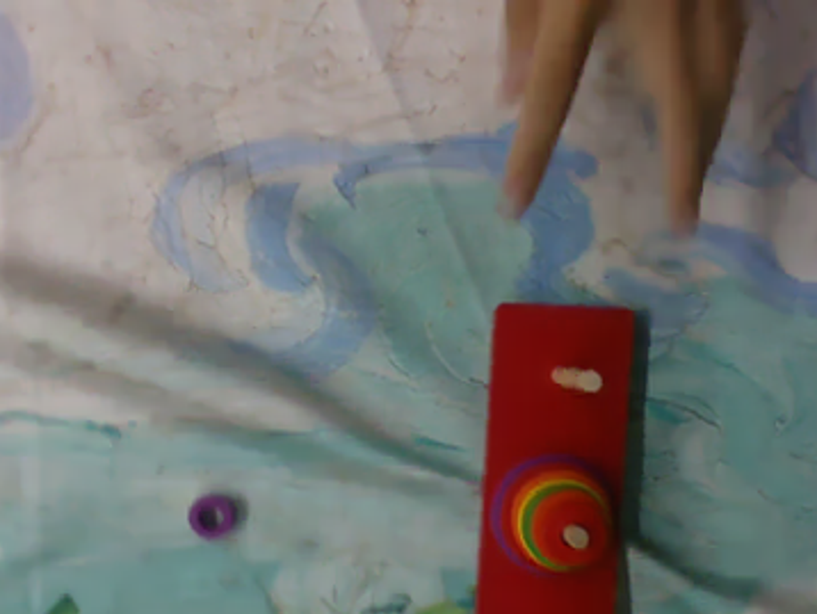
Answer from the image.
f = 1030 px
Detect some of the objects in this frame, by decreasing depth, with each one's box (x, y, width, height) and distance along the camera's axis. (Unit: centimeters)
1. purple ring: [187, 495, 53, 44]; 45.1 cm
2. colorful stacking ring: [491, 459, 123, 114]; 41.5 cm

